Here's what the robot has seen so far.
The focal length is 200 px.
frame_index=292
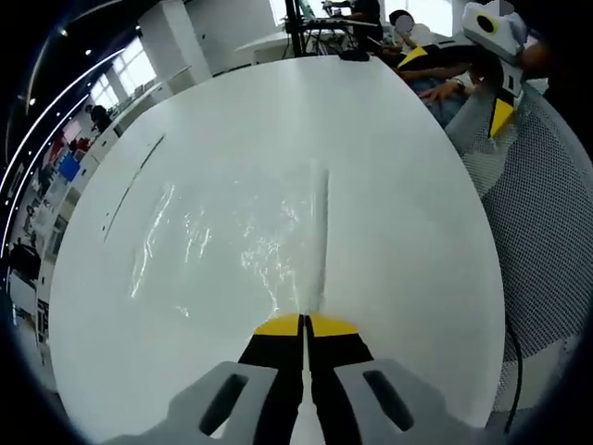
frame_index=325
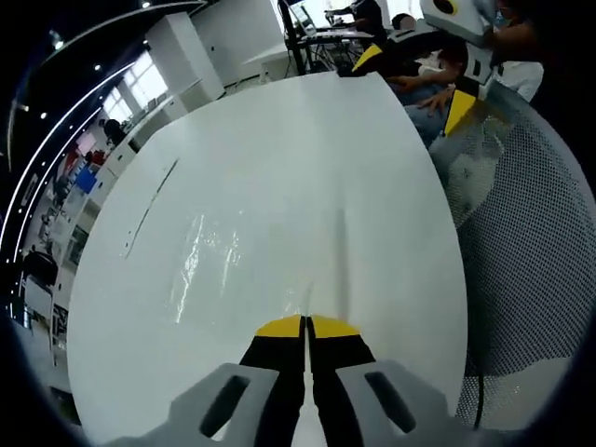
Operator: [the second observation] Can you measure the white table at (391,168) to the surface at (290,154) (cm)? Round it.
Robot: Close to 17 centimeters.
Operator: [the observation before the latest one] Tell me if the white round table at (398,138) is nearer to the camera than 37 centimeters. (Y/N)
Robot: Y
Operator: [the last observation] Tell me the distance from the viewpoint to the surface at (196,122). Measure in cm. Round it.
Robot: The camera is 61 centimeters from the surface at (196,122).
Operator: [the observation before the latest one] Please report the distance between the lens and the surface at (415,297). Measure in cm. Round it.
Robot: The depth is 13 centimeters.
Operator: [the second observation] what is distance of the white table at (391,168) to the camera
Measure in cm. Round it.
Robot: Its depth is about 25 centimeters.
